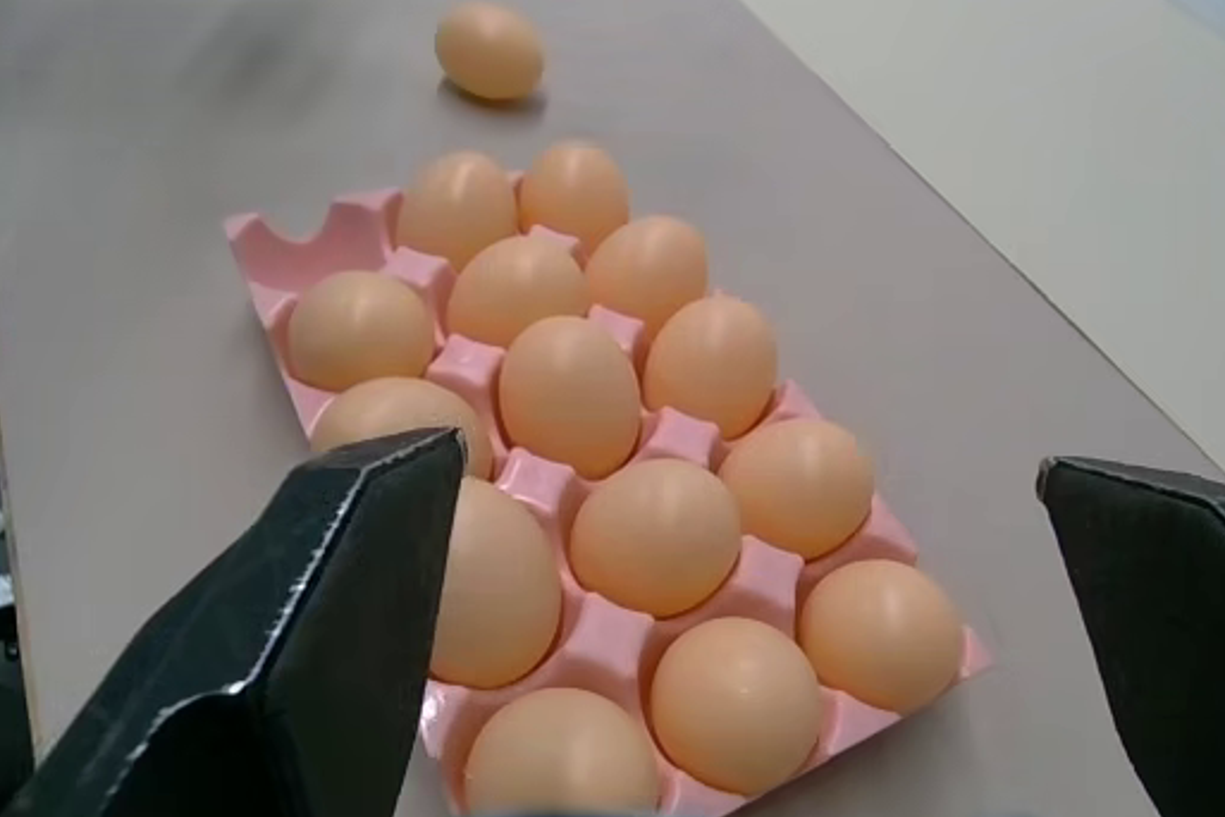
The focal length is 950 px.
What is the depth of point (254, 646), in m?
0.059
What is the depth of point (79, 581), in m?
0.241
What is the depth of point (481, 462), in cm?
25.5
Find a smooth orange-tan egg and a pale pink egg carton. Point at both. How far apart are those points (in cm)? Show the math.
Smooth orange-tan egg: pixel (564, 748), depth ≈ 19.5 cm
Pale pink egg carton: pixel (605, 650), depth ≈ 21.9 cm
Gap across the image ≈ 1.5 cm
Depth gap = 21.9 - 19.5 = 2.4 cm
Distance = sqrt(gap across the image^2 + depth gap^2) = sqrt(1.5^2 + 2.4^2) = 2.8 cm
